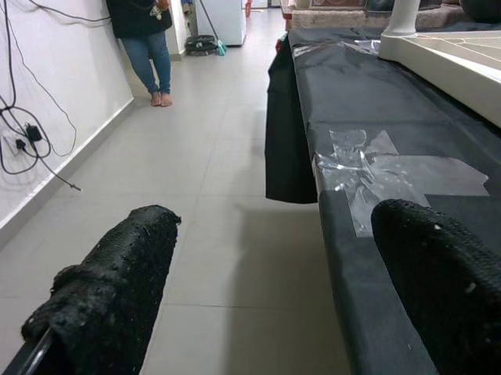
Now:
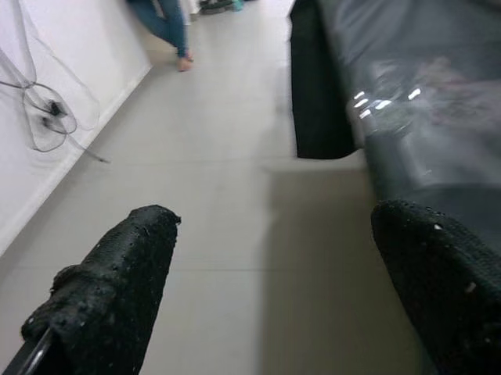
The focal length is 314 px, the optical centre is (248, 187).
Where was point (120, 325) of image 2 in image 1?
on the gripper
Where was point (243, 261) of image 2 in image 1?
[211, 296]
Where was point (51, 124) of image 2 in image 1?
[23, 147]
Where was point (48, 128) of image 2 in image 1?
[19, 150]
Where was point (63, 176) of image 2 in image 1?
[29, 201]
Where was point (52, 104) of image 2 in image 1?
[28, 127]
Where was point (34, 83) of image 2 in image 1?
[12, 106]
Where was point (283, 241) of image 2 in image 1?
[251, 278]
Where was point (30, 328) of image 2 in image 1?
on the gripper
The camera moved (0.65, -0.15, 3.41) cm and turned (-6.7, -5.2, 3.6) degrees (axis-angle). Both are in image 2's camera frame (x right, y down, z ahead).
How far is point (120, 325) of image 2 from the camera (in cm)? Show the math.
In image 1: it moves with the camera, so can't triangulate
Depth ≈ 6.2 cm
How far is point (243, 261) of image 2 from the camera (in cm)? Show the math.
In image 1: (211, 296)
Lens distortion: small
With the camera's turn undone = (211, 296) rotated by (6.7, 5.2, -3.6) degrees = (246, 257)
Disparity in y = 257 - 261 = -4 px, too small to triangulate
Depth ≈ 86.2 cm
